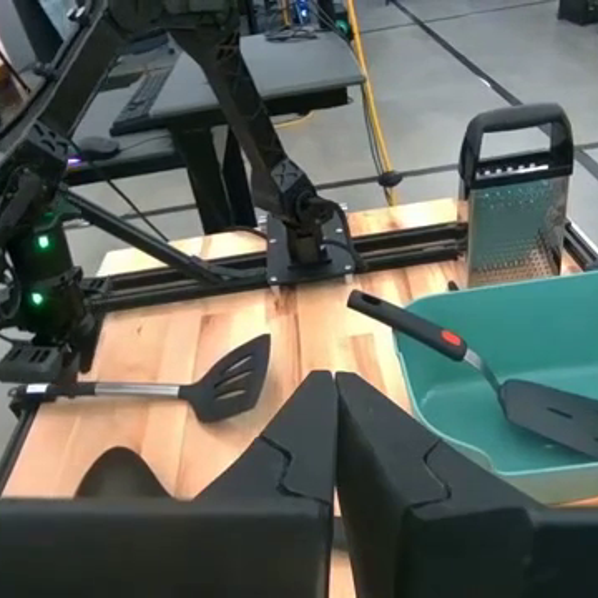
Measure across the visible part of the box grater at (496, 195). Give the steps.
True size ≈ 11.7 cm
Edges: (459, 195), (565, 195)
Size in pixels = 565 - 459 = 106 px
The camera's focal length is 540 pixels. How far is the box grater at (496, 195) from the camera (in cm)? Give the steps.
Distance from the camera = focal length × true size / size in pixels = 540 × 11.7 / 106 = 59.6 cm
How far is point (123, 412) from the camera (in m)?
0.646
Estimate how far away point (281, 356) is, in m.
0.681
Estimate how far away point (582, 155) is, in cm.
284.5
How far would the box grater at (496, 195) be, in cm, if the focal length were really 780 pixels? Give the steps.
Distance from the camera = focal length × true size / size in pixels = 780 × 11.7 / 106 = 86.1 cm
